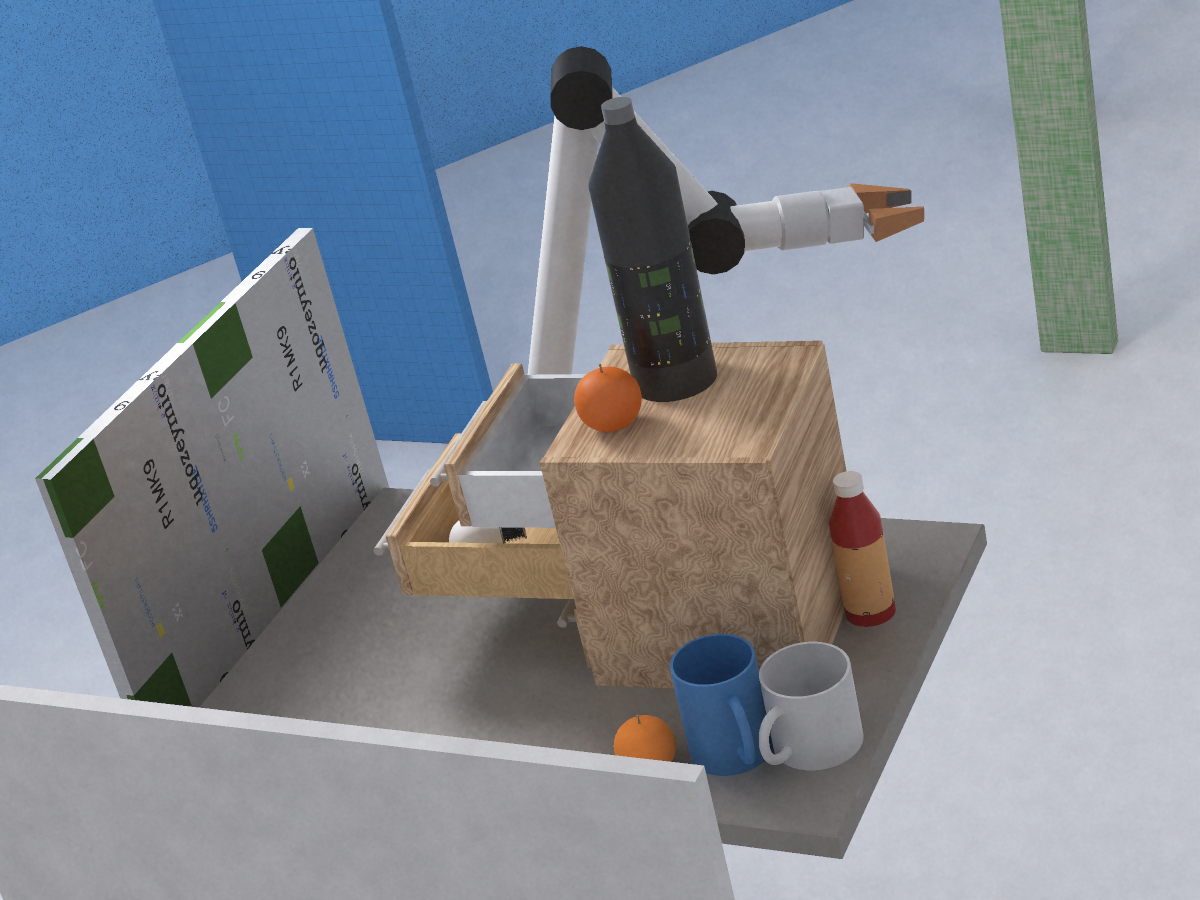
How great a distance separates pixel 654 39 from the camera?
5.701 metres

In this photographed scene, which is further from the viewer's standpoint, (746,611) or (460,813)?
(746,611)

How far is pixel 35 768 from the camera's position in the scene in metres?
2.116

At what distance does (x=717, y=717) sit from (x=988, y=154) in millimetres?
3027

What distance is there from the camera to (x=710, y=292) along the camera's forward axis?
4684mm

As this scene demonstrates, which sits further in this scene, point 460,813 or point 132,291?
point 132,291

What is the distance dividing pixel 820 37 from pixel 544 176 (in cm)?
89.5

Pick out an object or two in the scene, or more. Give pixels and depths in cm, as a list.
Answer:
- mug [809, 707]: 216.4 cm

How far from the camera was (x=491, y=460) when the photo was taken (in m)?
2.377

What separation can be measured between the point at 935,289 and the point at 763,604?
233.8 centimetres

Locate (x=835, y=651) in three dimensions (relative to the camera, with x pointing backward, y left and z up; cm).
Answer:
(-221.9, -23.0, -19.7)

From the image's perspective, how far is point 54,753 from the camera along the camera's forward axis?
2091 millimetres

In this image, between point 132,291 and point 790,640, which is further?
point 132,291

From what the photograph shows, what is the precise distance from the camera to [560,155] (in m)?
2.399

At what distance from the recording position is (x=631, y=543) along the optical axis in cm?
227.4

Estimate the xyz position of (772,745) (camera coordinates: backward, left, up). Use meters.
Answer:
(-2.245, -0.171, -0.293)

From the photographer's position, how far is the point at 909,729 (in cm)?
335.0

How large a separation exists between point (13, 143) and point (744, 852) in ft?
8.747
